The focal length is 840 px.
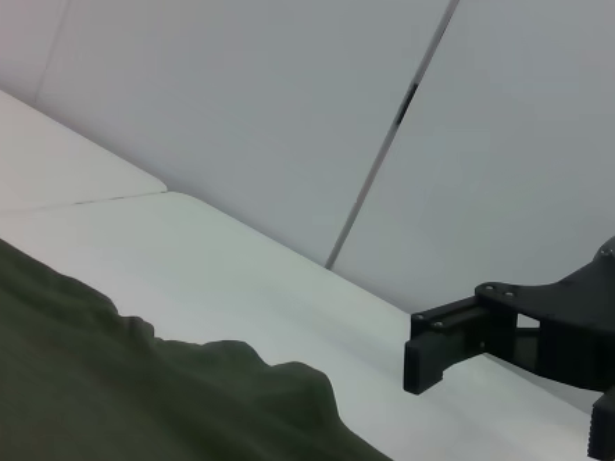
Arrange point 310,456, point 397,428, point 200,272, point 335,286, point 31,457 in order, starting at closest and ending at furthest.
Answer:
point 31,457, point 310,456, point 397,428, point 200,272, point 335,286

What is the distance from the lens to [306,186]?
854 mm

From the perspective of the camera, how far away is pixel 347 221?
846mm

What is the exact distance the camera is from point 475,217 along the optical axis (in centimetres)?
81.1

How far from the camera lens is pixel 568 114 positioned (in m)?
0.771

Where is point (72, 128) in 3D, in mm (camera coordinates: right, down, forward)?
(-254, -111, 918)

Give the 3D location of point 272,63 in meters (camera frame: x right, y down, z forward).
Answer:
(-0.035, -0.167, 0.842)

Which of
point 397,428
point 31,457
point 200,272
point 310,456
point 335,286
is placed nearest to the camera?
point 31,457

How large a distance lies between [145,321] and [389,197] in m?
0.351

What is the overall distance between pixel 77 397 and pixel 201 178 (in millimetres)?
470

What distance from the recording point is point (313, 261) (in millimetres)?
859

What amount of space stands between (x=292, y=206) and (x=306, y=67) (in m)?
0.140

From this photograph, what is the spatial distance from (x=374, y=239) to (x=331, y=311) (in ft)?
0.433

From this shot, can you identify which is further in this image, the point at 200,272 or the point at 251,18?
the point at 251,18

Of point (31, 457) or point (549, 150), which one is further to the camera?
point (549, 150)

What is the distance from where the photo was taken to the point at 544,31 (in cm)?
76.5

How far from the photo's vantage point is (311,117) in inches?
33.07

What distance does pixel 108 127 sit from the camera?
35.70 inches

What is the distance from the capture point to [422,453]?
55.6cm

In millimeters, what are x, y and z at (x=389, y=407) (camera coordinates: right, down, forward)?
(58, 126, 602)

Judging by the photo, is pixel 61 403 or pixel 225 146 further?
pixel 225 146

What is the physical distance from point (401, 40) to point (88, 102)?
344mm

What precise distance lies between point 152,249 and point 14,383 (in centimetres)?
27.3
